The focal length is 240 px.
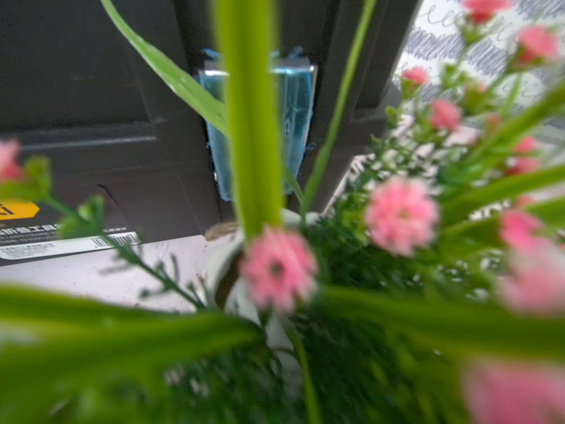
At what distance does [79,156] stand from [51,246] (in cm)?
10.5

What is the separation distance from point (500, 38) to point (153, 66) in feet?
1.23

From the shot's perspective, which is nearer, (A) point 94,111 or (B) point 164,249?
(A) point 94,111

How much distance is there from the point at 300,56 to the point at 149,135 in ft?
0.22

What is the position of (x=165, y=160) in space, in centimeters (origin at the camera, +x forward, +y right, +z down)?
(10.7, -5.4, -2.2)

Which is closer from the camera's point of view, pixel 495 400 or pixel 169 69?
pixel 495 400

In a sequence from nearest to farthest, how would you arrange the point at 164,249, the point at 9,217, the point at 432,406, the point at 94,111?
the point at 432,406 < the point at 94,111 < the point at 9,217 < the point at 164,249

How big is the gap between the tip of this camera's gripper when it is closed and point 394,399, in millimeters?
43

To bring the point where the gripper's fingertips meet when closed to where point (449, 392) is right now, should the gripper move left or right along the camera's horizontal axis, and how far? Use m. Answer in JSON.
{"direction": "right", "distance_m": 0.043}

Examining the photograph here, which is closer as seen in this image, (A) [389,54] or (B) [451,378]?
(B) [451,378]

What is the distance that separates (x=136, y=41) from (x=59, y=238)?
0.13m

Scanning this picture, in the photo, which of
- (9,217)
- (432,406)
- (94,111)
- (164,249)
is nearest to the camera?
(432,406)

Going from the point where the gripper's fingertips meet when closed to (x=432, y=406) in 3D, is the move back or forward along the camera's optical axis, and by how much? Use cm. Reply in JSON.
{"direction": "back", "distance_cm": 3.1}

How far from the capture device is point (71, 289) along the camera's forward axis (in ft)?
0.55

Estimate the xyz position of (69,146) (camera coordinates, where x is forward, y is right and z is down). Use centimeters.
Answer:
(9.1, -8.4, -2.4)

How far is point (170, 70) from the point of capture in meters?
0.07

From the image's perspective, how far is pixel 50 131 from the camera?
0.295 ft

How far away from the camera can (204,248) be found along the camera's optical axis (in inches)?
7.57

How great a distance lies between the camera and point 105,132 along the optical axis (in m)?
0.09

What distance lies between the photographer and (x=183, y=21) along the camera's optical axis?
0.234 ft

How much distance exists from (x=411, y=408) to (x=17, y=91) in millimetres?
158

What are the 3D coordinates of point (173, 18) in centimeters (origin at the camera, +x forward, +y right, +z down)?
(6.9, -3.3, -5.4)

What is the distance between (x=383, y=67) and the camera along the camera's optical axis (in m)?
0.10

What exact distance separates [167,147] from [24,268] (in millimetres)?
170

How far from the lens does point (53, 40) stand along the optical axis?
0.07 meters

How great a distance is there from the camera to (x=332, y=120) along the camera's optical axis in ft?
0.37

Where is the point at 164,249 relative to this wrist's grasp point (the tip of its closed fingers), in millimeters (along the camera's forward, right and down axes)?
(92, -92, -21)
